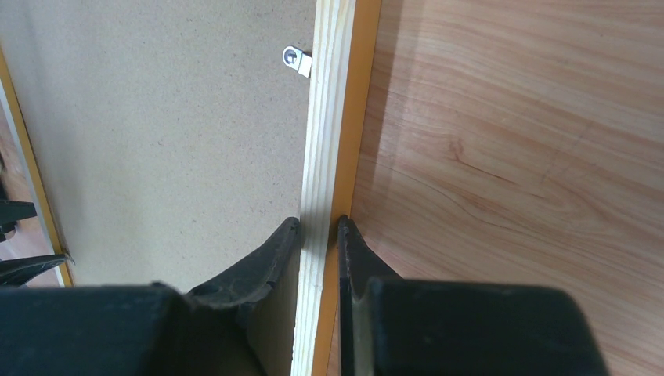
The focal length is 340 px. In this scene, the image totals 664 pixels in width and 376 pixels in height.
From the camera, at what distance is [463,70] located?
10.8 cm

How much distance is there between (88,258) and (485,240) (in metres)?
0.372

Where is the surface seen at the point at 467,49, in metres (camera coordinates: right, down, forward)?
(0.044, -0.043, 0.105)

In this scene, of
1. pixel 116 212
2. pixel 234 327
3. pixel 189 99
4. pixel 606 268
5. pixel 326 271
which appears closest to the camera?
pixel 234 327

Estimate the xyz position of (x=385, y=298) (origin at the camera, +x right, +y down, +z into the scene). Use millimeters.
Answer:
(6, 11, 33)

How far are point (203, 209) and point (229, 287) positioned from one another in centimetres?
14.2

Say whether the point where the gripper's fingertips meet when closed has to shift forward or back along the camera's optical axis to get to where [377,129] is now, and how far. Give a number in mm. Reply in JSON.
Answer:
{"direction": "back", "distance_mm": 19}

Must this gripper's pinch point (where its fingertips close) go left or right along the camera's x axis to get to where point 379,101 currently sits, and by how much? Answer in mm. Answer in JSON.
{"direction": "right", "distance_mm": 25}

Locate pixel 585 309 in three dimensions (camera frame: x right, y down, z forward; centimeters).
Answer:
(8.6, 4.1, 11.1)

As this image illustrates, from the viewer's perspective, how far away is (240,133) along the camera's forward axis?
0.546 feet

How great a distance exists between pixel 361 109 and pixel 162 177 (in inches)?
5.93

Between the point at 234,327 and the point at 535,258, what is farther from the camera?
the point at 535,258

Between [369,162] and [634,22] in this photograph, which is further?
[369,162]

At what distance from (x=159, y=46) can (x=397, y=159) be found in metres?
0.141

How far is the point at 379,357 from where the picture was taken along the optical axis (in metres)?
0.029

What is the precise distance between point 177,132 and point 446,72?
5.92 inches

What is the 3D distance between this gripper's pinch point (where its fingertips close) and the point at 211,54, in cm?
9.6

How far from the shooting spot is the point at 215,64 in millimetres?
160

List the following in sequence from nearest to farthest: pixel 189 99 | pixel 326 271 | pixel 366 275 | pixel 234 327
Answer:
1. pixel 234 327
2. pixel 366 275
3. pixel 326 271
4. pixel 189 99

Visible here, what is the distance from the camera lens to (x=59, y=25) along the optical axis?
0.742ft

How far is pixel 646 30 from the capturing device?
0.275 feet

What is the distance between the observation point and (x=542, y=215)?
109 mm

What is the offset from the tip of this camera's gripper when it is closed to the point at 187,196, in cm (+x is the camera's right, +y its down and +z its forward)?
(-8.2, -1.2, 5.9)

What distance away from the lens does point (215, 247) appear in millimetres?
210

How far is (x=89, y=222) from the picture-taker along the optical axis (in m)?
0.304

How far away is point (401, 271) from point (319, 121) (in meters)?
0.074

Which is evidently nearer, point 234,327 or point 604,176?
point 234,327
